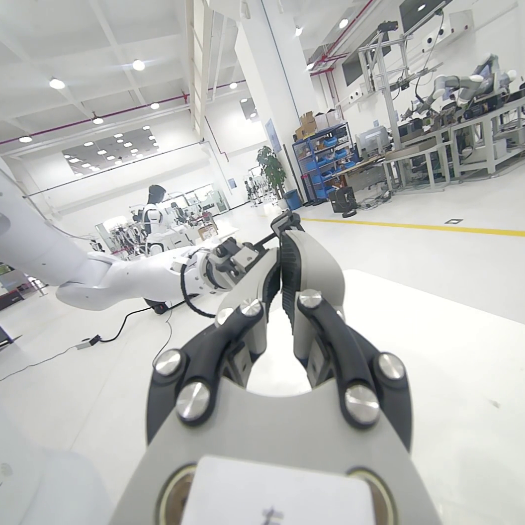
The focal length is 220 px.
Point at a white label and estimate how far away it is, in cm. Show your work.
Location: (230, 491)
Opposite edges: (190, 490), (369, 490)
Apparent size = 369 - 190 = 179 px
Actual size ≈ 3.6 cm
Distance = focal length × actual size / apparent size = 220 × 3.6 / 179 = 4.4 cm
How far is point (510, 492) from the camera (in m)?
0.240
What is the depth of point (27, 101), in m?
4.743
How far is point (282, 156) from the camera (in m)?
5.014
